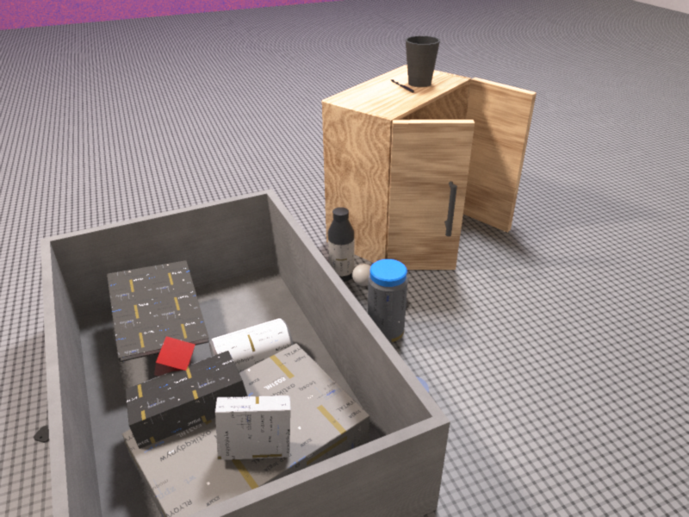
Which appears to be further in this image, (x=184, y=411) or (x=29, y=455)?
(x=29, y=455)

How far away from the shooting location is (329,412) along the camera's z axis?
30.44 inches

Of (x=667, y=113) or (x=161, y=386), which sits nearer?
(x=161, y=386)

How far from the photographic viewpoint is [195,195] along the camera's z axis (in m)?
1.402

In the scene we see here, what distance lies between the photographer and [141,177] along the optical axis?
1482 mm

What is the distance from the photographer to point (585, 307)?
40.87 inches

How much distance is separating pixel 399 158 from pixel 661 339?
0.546 m

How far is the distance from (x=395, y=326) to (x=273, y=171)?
71.5cm

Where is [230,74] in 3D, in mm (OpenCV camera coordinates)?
(-445, -716, 2201)

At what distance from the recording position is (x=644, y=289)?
1.080 metres

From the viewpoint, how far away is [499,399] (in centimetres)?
86.2

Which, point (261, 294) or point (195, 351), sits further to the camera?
point (261, 294)

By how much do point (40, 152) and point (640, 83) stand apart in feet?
6.682

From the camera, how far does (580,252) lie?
1.184 metres

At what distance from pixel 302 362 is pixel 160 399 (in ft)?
0.687

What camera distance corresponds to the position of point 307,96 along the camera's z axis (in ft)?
6.531

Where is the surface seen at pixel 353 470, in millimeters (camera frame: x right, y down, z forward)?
(9, 220, 587)

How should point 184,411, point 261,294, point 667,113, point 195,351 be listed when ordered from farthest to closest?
point 667,113 > point 261,294 > point 195,351 > point 184,411

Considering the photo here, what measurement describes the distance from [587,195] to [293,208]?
0.720 metres

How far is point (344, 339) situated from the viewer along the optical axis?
33.15 inches

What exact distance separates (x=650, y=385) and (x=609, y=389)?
6.8 centimetres

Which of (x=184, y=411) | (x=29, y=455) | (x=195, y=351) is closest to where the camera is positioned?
(x=184, y=411)

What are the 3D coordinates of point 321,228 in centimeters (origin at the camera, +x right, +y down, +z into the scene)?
(-5.1, -6.7, 126.8)
